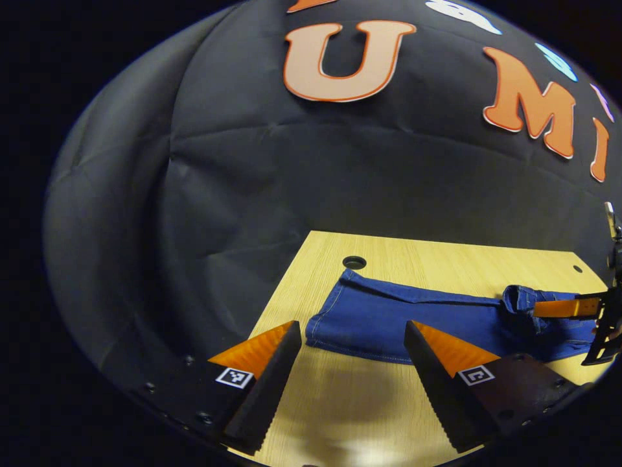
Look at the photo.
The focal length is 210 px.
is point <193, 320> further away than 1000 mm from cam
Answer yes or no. no
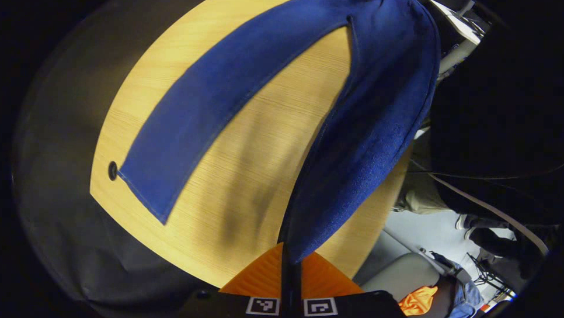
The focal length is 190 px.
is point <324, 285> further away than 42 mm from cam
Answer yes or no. yes
